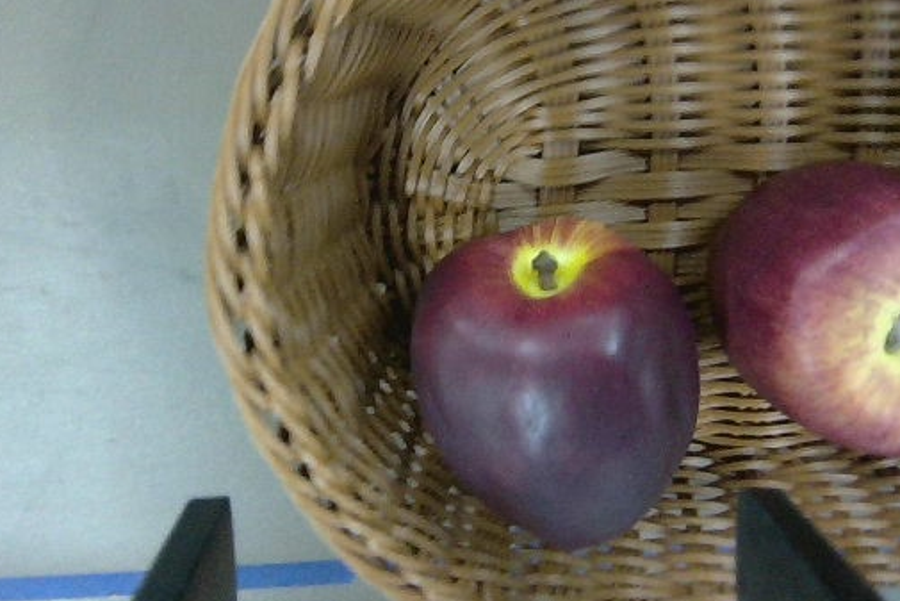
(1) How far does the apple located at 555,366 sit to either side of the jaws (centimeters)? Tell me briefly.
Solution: Should be 2.2 cm to the right.
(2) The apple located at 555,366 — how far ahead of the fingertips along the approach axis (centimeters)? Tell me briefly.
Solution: Looks like 5.0 cm.
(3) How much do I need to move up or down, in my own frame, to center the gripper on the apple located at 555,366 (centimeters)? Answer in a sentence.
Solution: I'd say 1.4 cm up.
